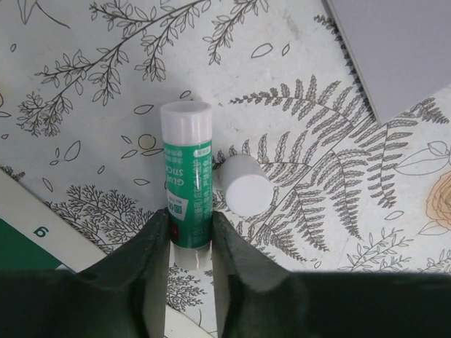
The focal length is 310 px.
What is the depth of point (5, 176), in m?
0.137
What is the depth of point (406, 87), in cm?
12.9
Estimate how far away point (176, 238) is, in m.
0.137
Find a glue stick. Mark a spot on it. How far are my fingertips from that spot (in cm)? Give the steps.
Where the fingertips would meet: pixel (191, 217), depth ≈ 14.9 cm
Glue stick: pixel (184, 114), depth ≈ 11.2 cm
Ahead = object depth - fingertip depth = 11.2 - 14.9 = -3.7 cm
Right of the fingertips ≈ -0.2 cm
Down from the fingertips ≈ -4.1 cm
Total distance = sqrt(ahead^2 + right^2 + down^2) = sqrt((-3.7)^2 + (-0.2)^2 + (-4.1)^2) = 5.5 cm
